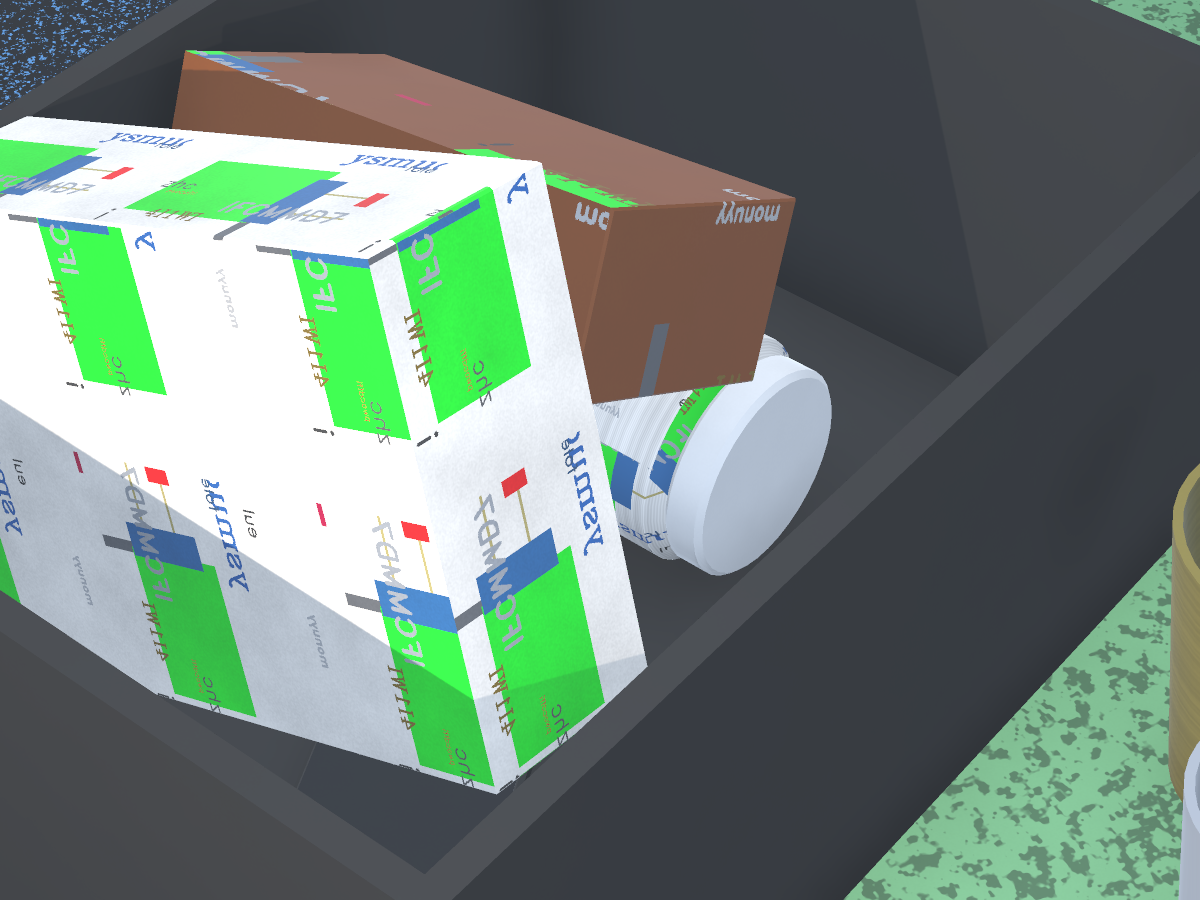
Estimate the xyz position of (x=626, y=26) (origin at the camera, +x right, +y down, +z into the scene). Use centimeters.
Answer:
(1.0, -15.4, 100.4)

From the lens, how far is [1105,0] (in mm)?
1170

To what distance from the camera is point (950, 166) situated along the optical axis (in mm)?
937

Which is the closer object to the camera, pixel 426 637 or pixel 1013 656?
pixel 426 637

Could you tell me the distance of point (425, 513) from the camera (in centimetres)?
67.8

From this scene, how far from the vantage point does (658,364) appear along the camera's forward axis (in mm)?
803

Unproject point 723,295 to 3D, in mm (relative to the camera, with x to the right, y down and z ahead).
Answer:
(37, -46, 818)

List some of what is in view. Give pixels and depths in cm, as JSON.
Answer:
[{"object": "box", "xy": [309, 439], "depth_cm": 69.6}]

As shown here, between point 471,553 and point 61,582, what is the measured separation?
0.556 feet

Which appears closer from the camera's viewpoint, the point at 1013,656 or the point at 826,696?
the point at 826,696

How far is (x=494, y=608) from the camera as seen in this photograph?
0.700 m

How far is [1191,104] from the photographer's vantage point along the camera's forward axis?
0.855m

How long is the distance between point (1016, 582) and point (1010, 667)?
1.64 inches

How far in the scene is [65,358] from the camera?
2.468 feet

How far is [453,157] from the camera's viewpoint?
707mm

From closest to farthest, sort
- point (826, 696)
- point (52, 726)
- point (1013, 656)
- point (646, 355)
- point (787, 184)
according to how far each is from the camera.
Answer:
1. point (52, 726)
2. point (826, 696)
3. point (646, 355)
4. point (1013, 656)
5. point (787, 184)

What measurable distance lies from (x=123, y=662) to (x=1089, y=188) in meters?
0.347

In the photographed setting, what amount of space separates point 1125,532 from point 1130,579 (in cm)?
3.2
